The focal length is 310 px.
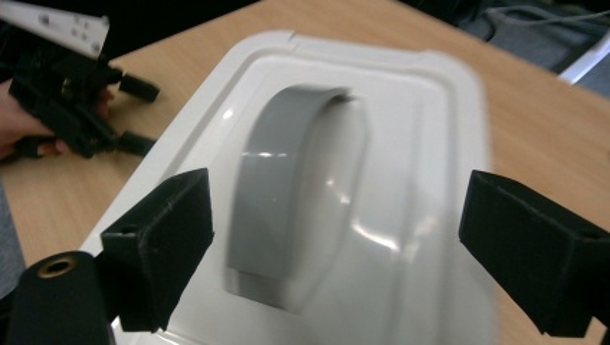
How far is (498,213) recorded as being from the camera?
0.263 feet

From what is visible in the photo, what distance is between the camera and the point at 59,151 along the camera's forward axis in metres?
0.330

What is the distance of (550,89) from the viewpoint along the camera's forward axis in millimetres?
389

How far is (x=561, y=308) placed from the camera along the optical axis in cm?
6.4

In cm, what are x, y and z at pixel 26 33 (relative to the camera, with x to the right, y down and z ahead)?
(-22.1, -11.0, 24.8)

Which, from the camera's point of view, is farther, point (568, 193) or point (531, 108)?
point (531, 108)

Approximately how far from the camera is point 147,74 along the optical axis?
42.1cm

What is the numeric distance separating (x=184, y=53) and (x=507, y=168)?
433mm

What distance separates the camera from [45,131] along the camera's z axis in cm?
28.9

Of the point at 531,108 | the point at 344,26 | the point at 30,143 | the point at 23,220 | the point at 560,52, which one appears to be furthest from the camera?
the point at 560,52

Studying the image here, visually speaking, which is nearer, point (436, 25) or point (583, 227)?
point (583, 227)

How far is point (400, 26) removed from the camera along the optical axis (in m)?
0.481

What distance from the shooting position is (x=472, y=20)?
1.517 m

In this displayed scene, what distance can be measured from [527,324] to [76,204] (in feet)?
1.318

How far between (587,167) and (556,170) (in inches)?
1.33

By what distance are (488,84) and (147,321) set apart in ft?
1.481

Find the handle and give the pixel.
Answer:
(288,187)

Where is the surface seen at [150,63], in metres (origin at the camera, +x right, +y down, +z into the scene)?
(-0.215, -0.151, 0.434)
